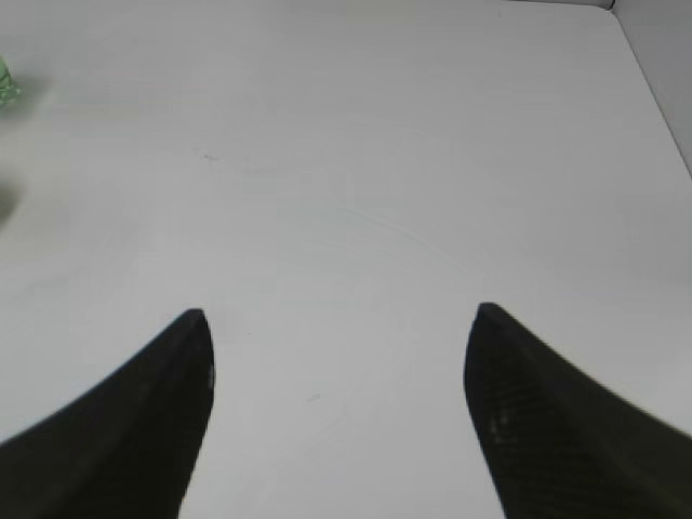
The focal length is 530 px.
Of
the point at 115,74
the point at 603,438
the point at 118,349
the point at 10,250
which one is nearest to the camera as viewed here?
the point at 603,438

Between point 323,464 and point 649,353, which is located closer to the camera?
point 323,464

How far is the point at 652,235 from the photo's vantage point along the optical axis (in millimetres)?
407

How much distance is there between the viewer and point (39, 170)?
0.43 metres

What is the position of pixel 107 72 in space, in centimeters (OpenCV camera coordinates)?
(-23.1, -16.0, 51.3)

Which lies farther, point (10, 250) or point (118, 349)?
point (10, 250)

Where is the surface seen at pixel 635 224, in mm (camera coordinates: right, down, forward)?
(222, -12, 413)

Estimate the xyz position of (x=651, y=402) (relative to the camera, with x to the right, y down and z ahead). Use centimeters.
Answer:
(18.6, 10.0, 32.8)

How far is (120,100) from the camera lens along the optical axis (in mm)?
488

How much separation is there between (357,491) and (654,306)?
238 mm

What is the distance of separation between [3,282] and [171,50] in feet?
0.93

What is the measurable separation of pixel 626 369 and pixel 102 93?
0.48m

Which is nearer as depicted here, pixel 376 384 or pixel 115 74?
pixel 376 384

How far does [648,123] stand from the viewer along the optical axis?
0.49 metres

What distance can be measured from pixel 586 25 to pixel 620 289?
346 millimetres

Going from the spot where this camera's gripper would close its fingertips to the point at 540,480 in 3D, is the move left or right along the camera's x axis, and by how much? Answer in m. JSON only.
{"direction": "right", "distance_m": 0.032}

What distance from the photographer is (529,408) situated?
91mm

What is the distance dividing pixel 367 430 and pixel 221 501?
88mm

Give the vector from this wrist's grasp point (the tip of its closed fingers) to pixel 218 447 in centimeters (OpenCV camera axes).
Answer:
(-7.3, 9.3, 18.5)

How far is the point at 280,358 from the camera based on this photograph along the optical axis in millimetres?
339

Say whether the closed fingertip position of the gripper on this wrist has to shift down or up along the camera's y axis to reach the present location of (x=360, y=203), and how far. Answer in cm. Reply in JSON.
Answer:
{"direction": "up", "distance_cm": 5.4}

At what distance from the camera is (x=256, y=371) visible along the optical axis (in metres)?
0.33

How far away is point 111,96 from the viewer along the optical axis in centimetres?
49.1

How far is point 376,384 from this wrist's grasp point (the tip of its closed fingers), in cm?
21.9

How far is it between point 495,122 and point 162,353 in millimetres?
439

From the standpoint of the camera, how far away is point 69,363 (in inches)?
13.15

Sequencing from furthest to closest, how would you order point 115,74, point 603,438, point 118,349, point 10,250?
point 115,74, point 10,250, point 118,349, point 603,438
